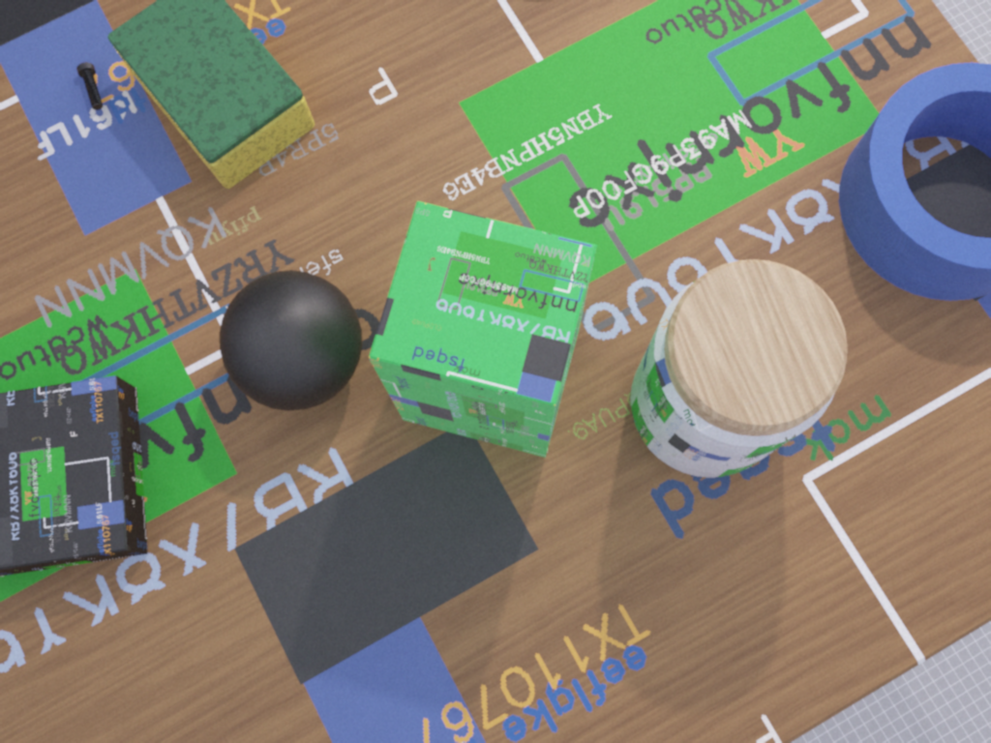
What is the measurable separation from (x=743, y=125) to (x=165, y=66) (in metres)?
0.302

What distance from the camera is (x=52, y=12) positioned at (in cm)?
101.8

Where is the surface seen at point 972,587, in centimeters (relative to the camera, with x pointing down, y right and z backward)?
(10.3, 22.6, -48.3)

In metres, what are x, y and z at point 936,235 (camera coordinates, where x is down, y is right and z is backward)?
(-0.063, 0.206, -0.475)

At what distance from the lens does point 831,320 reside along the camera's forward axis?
15.64 inches

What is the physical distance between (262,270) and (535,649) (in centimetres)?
23.6

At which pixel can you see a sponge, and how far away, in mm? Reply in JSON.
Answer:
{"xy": [214, 83], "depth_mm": 513}

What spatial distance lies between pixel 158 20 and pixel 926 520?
45.8 cm

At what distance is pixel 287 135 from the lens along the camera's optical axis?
53.5 centimetres

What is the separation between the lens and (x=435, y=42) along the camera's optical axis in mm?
558

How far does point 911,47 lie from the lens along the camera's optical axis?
0.552 meters

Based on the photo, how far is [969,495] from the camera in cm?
49.4

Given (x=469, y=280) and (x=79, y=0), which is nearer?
(x=469, y=280)

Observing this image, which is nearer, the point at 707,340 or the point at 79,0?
the point at 707,340

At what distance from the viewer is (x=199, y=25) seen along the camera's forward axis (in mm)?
521

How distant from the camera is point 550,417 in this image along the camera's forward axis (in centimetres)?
40.4

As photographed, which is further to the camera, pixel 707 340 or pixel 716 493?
pixel 716 493

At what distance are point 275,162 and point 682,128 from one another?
0.715 feet

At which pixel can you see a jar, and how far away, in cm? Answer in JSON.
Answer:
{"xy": [737, 368], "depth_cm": 39.3}
